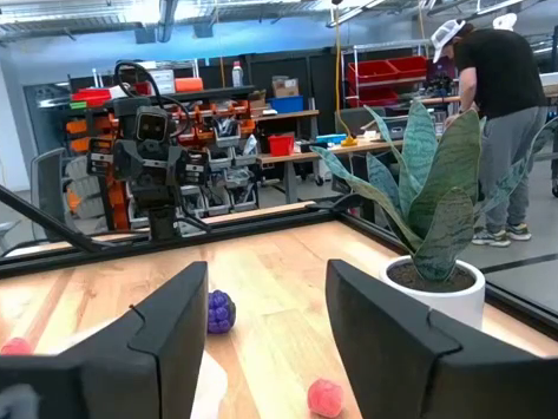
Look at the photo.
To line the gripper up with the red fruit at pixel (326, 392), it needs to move 2.7in right.
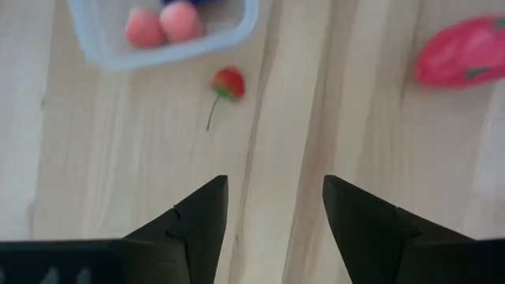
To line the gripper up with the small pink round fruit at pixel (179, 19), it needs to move 2.6in left.
